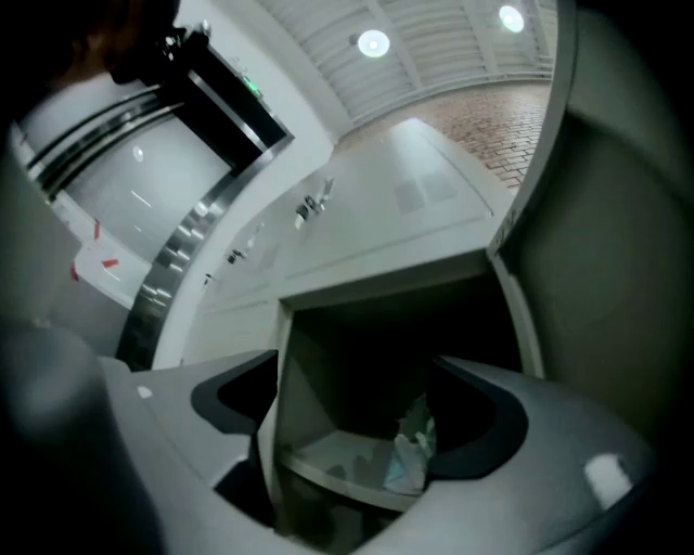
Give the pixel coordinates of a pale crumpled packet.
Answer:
(410,456)

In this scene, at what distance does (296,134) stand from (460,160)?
2.117m

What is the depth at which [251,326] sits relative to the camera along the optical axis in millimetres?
218

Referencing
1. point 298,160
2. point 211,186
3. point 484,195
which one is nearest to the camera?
point 484,195

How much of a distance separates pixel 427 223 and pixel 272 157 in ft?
4.789

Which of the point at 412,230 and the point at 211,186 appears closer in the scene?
the point at 412,230

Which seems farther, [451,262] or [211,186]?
[211,186]

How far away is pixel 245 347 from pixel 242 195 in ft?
3.219

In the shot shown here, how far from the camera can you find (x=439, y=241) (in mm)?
123

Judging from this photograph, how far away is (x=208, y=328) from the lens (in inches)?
13.23

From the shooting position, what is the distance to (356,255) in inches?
6.65

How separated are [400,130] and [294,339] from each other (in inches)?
17.81

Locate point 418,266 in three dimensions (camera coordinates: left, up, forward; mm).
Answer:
(-57, 7, 128)

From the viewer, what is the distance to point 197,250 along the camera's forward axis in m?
0.567

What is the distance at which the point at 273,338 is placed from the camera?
0.612ft

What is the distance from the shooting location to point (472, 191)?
123 mm

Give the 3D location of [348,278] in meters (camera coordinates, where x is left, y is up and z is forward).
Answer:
(0.000, -0.003, 0.160)

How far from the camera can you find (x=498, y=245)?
91 mm
